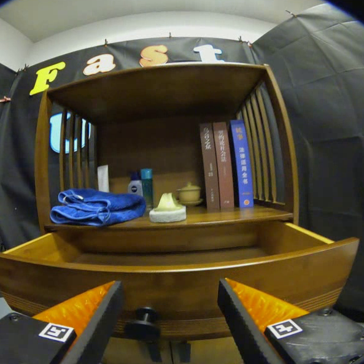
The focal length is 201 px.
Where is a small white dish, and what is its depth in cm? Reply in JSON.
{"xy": [168, 210], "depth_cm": 39.1}
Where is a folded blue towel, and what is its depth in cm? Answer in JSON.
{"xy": [95, 207], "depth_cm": 40.3}
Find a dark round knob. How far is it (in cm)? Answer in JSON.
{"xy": [143, 317], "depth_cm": 16.4}
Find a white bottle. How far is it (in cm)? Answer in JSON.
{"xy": [135, 185], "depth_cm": 65.8}
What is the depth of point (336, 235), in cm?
69.2
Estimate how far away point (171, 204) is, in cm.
39.9
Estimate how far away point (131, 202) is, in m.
0.463
